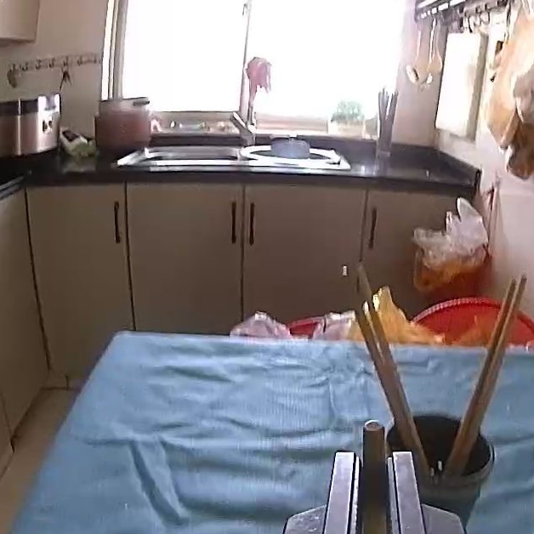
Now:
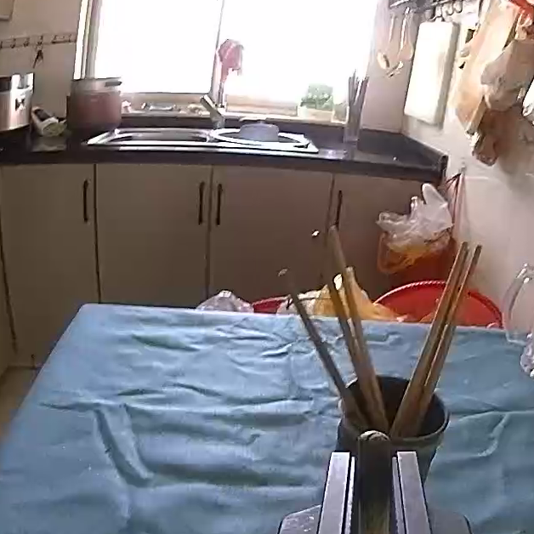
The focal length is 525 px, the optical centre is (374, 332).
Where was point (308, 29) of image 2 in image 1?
[335, 44]
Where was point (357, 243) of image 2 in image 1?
[392, 261]
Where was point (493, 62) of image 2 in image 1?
[524, 74]
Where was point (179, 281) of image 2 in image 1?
[214, 300]
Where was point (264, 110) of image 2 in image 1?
[294, 126]
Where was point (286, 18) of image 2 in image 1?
[312, 33]
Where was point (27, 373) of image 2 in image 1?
[62, 393]
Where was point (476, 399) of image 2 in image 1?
[519, 426]
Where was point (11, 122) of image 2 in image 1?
[39, 143]
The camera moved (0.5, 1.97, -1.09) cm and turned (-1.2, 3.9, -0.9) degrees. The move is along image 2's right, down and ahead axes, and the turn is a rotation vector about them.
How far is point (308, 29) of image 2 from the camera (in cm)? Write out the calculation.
In image 1: (335, 44)
Lens distortion: too large to triangulate
Depth by eye ~ 184.0 cm
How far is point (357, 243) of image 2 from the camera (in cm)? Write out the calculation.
In image 1: (392, 261)
Lens distortion: small
With the camera's turn undone = (392, 261) rotated by (1.2, -3.9, 0.9) degrees = (357, 250)
Parallax in y = 250 - 243 = 7 px, too small to triangulate
Depth by eye ~ 164.5 cm
